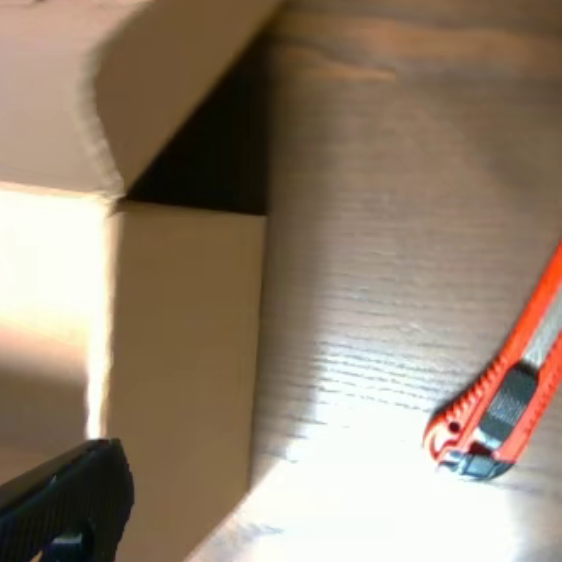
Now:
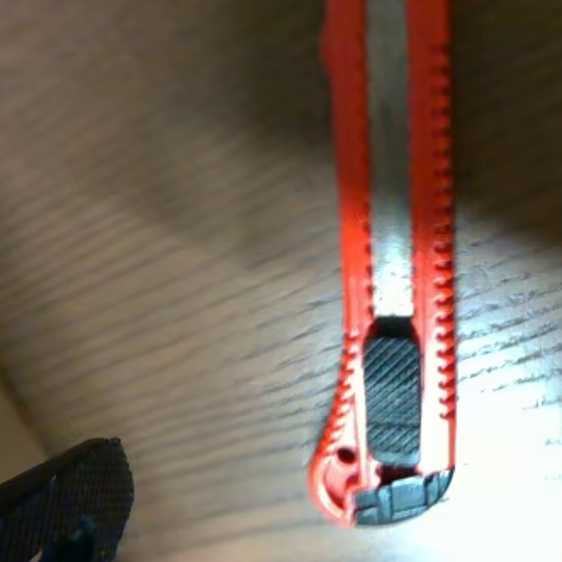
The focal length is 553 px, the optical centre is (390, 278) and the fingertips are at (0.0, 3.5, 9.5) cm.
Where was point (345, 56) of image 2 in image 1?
out of view
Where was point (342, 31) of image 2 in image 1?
out of view
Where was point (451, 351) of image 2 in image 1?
[549, 397]
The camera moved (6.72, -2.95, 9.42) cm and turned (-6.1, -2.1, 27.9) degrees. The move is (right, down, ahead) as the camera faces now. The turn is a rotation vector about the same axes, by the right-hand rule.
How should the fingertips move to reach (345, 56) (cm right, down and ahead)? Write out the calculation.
Match in image 1: out of view, so can't triangulate
Depth by eye ≈ 11.8 cm
Right of the camera = (x - centre x) × depth / focal length = (345 - 390) × 11.8 / 553 = -1.0 cm
Down from the camera = (y - centre y) × depth / focal length = (56 - 278) × 11.8 / 553 = -4.7 cm
Offset = (right, down, depth) - fingertips = (-1.0, -4.7, 11.8) - (0.0, 3.5, 9.5) = (-1.0, -8.2, 2.3) cm
Would closing now pinch that exact spot? no
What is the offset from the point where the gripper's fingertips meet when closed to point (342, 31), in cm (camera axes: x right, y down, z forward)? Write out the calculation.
Match in image 1: out of view, so can't triangulate
Depth by eye ≈ 11.6 cm
Right of the camera = (x - centre x) × depth / focal length = (342 - 390) × 11.6 / 553 = -1.0 cm
Down from the camera = (y - centre y) × depth / focal length = (31 - 278) × 11.6 / 553 = -5.2 cm
Offset = (right, down, depth) - fingertips = (-1.0, -5.2, 11.6) - (0.0, 3.5, 9.5) = (-1.0, -8.7, 2.1) cm
Would closing now pinch that exact spot? no
